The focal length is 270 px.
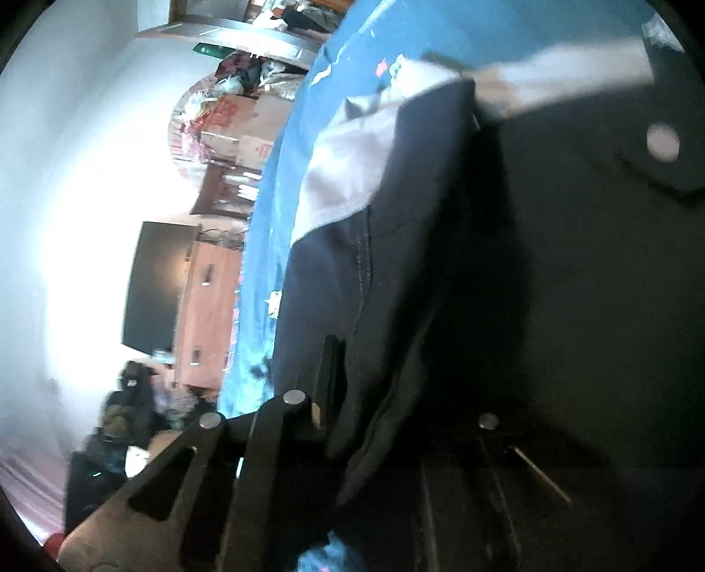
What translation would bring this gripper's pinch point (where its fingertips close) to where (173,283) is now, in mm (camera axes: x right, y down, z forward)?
(-1076, -20, 1285)

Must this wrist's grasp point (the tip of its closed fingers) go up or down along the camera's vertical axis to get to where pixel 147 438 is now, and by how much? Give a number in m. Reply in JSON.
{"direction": "down", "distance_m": 1.257}

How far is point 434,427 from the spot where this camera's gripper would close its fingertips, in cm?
6.6

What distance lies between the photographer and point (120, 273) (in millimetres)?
1379

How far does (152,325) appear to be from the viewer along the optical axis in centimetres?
134.6

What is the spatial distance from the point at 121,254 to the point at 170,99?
131.0 cm

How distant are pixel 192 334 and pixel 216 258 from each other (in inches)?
16.64

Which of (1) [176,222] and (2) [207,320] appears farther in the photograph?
(1) [176,222]

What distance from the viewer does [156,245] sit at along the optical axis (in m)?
1.43

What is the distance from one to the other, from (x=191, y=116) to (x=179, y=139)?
18.6 cm

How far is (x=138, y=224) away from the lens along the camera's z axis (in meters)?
1.44

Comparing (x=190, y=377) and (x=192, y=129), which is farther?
(x=192, y=129)

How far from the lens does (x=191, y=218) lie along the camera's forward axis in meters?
1.59

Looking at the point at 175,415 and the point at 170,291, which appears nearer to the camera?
the point at 170,291

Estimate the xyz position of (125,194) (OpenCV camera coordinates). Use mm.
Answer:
(-1609, -624, 1386)

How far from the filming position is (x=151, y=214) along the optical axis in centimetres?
148.0

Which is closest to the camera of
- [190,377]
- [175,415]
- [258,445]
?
[258,445]

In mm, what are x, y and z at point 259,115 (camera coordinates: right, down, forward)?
(-586, -1094, 1471)

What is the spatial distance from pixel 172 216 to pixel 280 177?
1.53 meters

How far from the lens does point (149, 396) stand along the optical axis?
1.56 m

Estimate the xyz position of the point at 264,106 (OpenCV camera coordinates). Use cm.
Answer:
(-56.9, -118.8, 149.7)

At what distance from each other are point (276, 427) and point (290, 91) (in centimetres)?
211.1

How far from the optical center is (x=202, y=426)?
2.65 inches

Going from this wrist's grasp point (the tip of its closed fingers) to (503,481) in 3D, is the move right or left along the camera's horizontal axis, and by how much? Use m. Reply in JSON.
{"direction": "right", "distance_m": 0.037}

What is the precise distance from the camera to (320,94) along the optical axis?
1.308ft

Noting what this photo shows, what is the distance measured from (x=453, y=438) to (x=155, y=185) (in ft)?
6.99

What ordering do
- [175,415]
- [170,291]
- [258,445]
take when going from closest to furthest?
[258,445] → [170,291] → [175,415]
